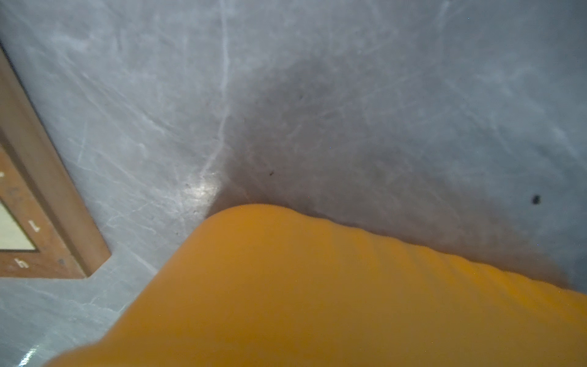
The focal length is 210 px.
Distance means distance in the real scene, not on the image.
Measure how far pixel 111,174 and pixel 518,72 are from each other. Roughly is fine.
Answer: about 16 centimetres
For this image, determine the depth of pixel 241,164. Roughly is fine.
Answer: about 9 centimetres
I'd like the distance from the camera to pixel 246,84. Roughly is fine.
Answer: about 7 centimetres
